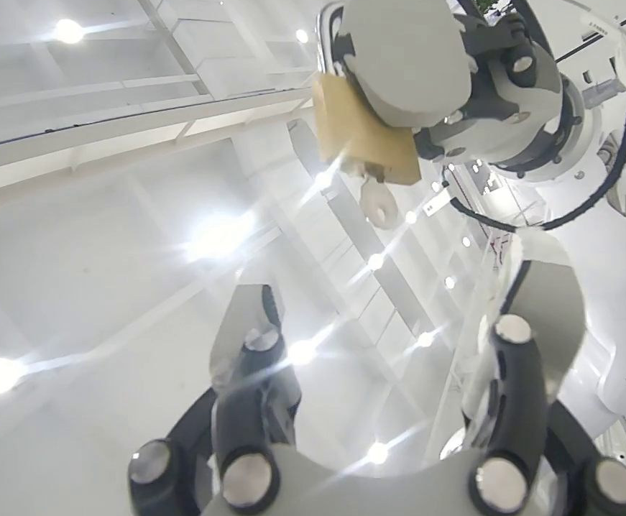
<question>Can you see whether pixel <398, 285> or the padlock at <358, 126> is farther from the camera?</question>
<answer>Pixel <398, 285>.</answer>
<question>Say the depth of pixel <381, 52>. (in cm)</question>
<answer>12.0 centimeters.</answer>
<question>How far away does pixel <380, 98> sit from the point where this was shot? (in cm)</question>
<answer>11.7 centimeters.</answer>
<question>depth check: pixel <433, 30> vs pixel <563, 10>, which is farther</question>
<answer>Pixel <563, 10>.</answer>
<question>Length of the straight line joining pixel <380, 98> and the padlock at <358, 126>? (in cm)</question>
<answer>1.3 centimeters.</answer>
